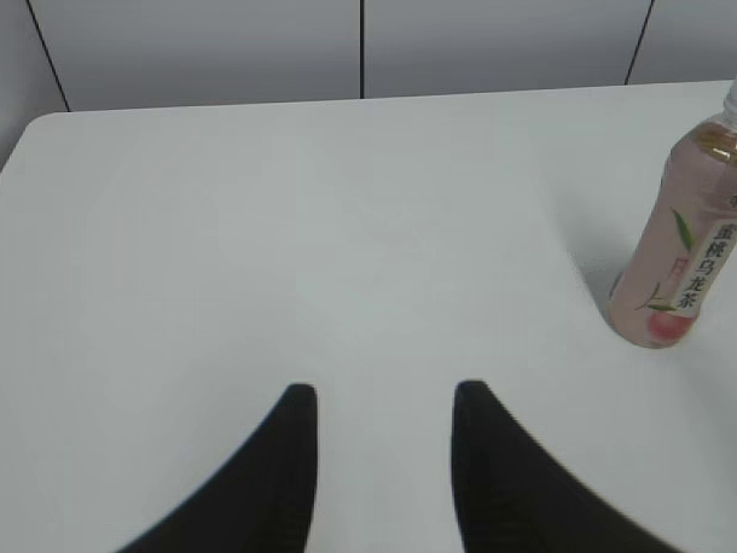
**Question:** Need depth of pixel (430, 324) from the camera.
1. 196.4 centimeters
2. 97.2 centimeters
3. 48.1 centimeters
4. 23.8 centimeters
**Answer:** 3

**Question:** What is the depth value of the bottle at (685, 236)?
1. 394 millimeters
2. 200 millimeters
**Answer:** 1

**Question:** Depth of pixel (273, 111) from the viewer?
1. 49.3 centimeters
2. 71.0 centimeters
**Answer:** 2

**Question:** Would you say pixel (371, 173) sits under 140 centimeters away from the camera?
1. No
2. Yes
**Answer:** 2

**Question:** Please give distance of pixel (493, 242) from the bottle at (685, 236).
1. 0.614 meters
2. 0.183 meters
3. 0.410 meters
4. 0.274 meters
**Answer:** 2

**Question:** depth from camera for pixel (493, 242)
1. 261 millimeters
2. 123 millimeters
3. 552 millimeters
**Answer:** 3

